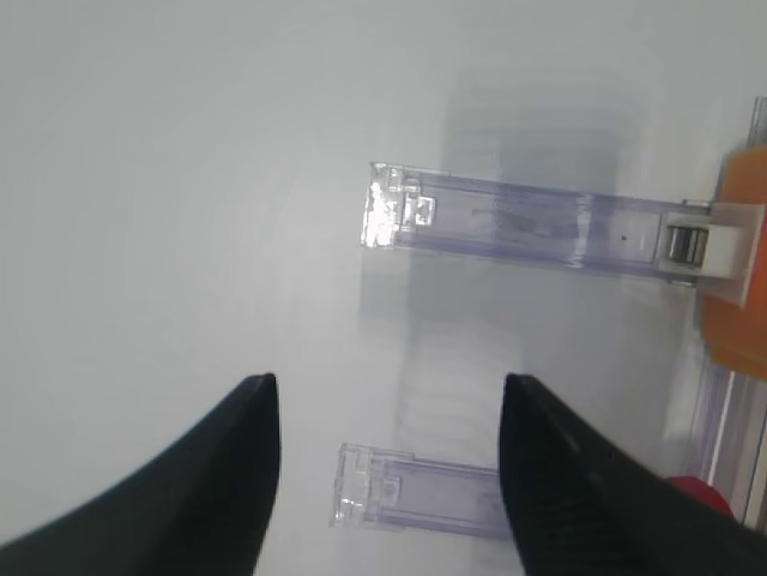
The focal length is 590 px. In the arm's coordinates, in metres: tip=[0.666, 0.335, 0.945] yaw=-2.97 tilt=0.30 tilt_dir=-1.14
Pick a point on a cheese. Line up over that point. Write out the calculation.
Cheese: at (737, 264)
Going straight down, the gripper lands at: (410, 290)
Error right in the picture ≈ 0.125 m
Error up in the picture ≈ 0.017 m
Picture right, in the arm's axes = (cos(yaw), sin(yaw)) = (cos(-2.97), sin(-2.97)) = (-0.985, -0.171)
Picture up, in the arm's axes = (-sin(yaw), cos(yaw)) = (0.171, -0.985)
Move = error right · picture right + error up · picture up = 0.125 · (-0.985, -0.171) + 0.017 · (0.171, -0.985) = (-0.120, -0.038) m
New position = tip + move = (0.666, 0.335) + (-0.120, -0.038) = (0.546, 0.297) m
Distance to move = √((-0.120)² + (-0.038)²) = 0.126 m
Already lined up (within 0.02 m)? 0.126 ≥ 0.02, so no
